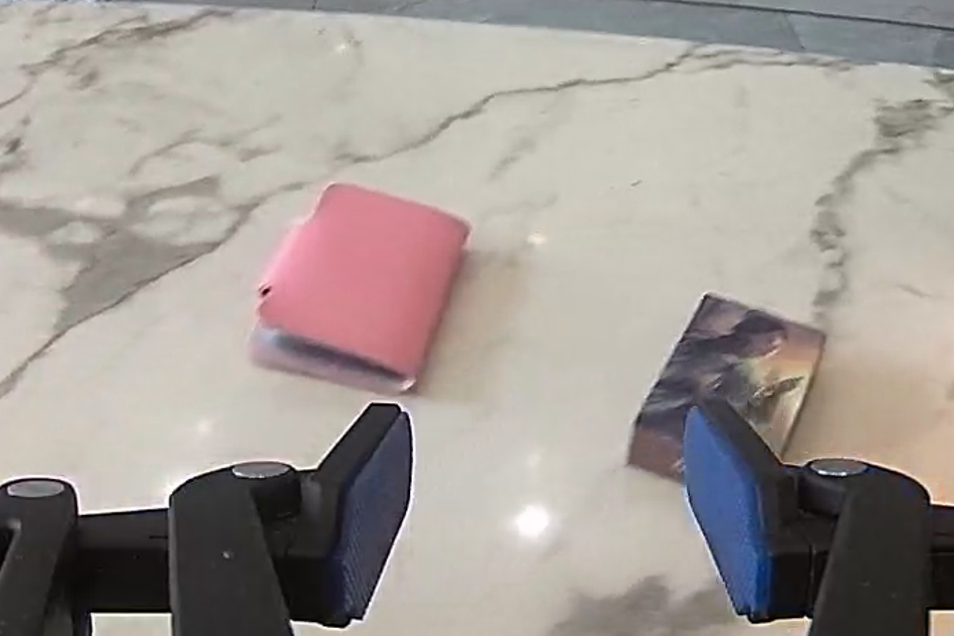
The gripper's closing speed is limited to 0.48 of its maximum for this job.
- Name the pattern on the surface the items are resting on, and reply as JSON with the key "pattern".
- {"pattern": "marble-like grey veins"}
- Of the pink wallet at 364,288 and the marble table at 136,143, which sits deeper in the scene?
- The marble table.
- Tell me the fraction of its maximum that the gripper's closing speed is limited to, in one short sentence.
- The closing speed is limited to 0.48 of its maximum.
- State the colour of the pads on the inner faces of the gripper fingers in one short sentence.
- The pads are blue.
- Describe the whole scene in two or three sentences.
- A pink wallet-like item and a small, flat rectangular item with a dark, picture-like print lie on a glossy, pale marble-look surface. The two fingers of a black gripper with blue pads reach in from the bottom of the view. A strip of grey floor shows beyond the far edge of the surface.
